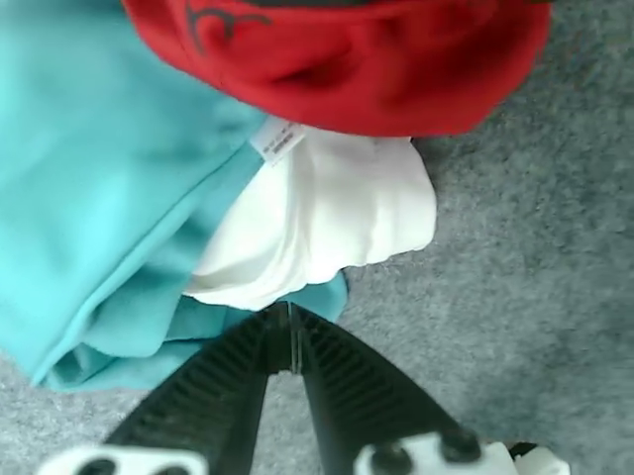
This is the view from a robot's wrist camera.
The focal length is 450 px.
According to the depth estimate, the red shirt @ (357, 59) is 11.0 cm from the camera.
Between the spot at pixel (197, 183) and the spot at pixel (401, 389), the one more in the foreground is the spot at pixel (401, 389).
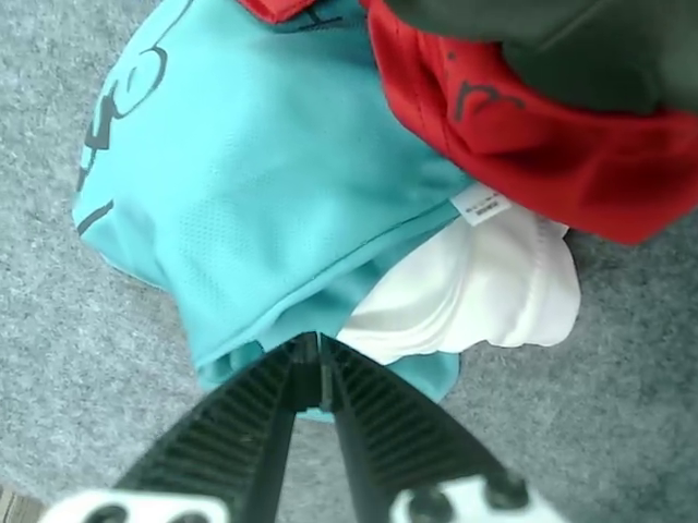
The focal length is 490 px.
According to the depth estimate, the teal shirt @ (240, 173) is 14.8 cm from the camera.
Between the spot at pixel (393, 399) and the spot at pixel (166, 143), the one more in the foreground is the spot at pixel (393, 399).
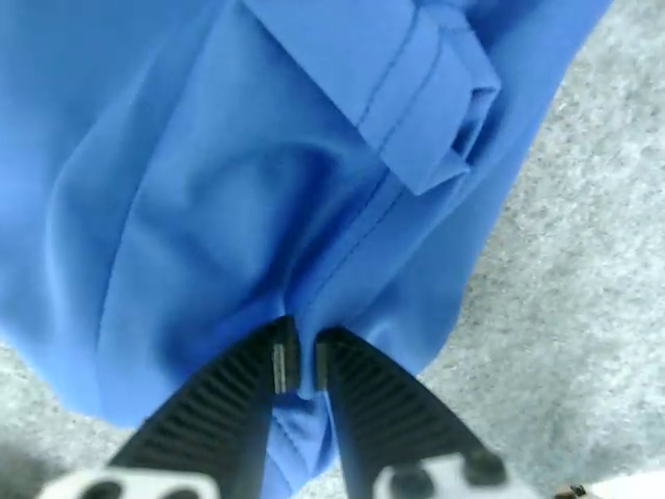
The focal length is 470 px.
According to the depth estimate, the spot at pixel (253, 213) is 12.9 cm from the camera.
